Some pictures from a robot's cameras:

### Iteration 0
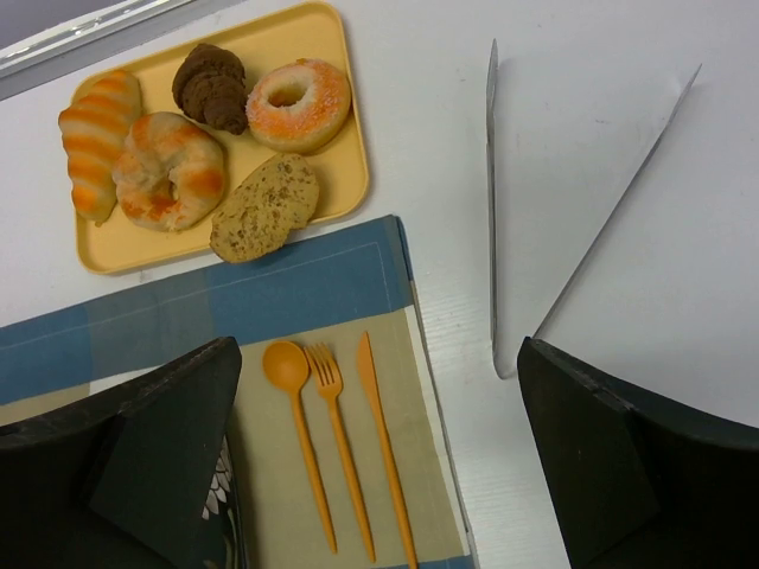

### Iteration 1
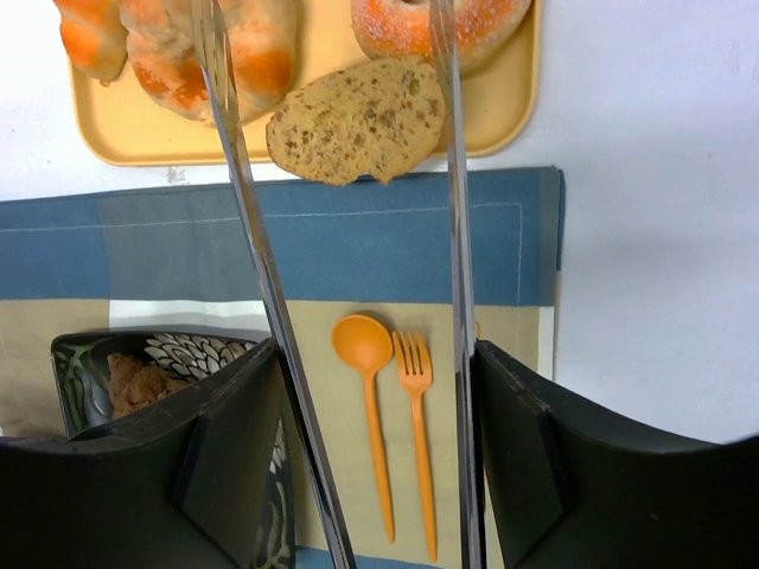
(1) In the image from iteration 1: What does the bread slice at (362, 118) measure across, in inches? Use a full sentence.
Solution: The real width of the bread slice at (362, 118) is roughly 2.2 inches.
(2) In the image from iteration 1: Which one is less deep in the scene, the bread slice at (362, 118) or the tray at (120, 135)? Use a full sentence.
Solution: Between the bread slice at (362, 118) and the tray at (120, 135), the one closer to the camera is the bread slice.
